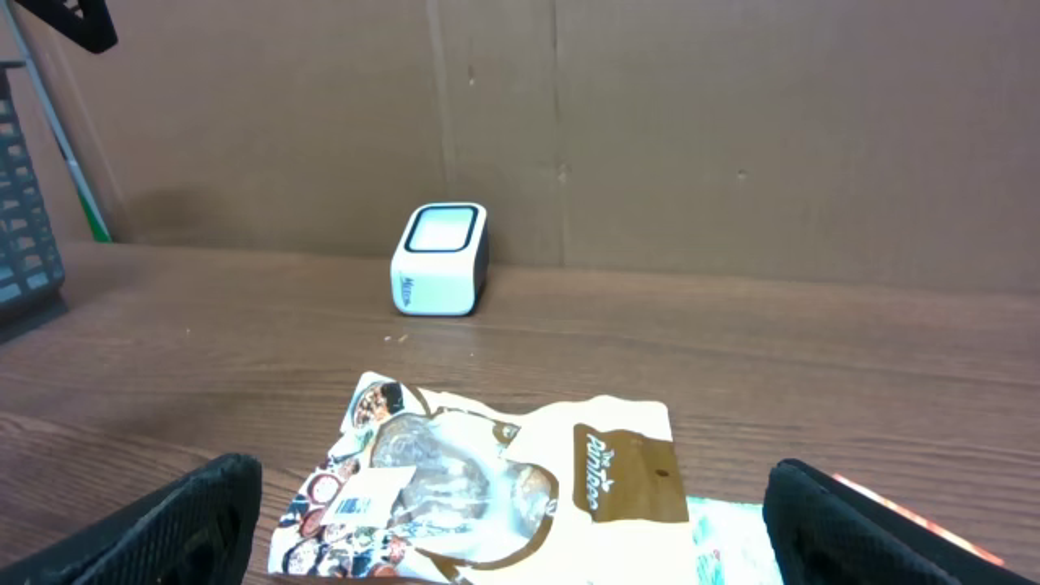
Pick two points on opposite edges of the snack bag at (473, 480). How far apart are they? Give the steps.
Actual size ≈ 22.1 cm
Opposite edges: (314, 472), (682, 492)
Size in pixels = √((682 - 314)² + (492 - 472)²) = 369 px
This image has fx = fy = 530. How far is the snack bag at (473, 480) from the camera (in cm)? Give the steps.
Depth = focal length · actual size / size in pixels = 530 · 22.1 / 369 = 31.7 cm
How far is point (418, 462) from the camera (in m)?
0.328
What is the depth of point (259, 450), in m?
0.388
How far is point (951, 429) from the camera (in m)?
0.356
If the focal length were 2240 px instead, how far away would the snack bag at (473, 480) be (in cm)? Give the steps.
Depth = focal length · actual size / size in pixels = 2240 · 22.1 / 369 = 134.2 cm
